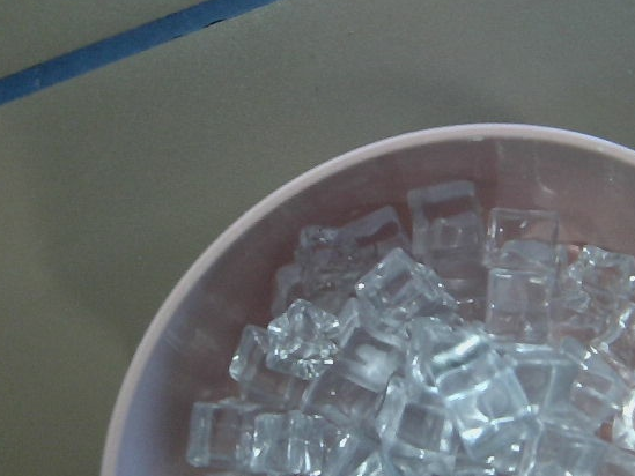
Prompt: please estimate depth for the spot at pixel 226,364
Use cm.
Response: 19 cm.

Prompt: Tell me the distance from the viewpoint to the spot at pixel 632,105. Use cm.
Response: 23 cm.

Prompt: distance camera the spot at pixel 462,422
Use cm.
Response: 15 cm.

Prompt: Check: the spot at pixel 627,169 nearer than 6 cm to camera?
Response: Nope.

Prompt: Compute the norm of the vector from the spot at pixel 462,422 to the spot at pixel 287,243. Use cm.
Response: 8 cm.

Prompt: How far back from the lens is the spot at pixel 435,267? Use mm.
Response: 183 mm.

